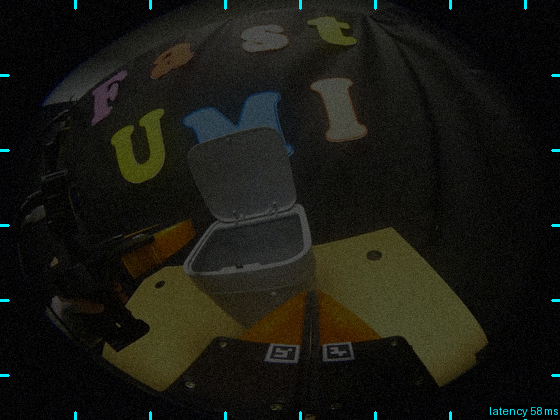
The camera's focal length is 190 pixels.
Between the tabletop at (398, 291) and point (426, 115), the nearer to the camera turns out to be the tabletop at (398, 291).
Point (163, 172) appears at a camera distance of 60.7 cm.
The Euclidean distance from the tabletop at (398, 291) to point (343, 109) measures 67.9 cm.
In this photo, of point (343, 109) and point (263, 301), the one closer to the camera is point (263, 301).
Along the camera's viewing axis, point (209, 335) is 37.0 cm out.
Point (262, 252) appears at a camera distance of 42.9 cm.
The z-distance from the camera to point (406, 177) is 61.9 cm.
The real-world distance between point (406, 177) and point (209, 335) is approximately 93.1 cm.
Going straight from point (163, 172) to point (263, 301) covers 64.4 cm.
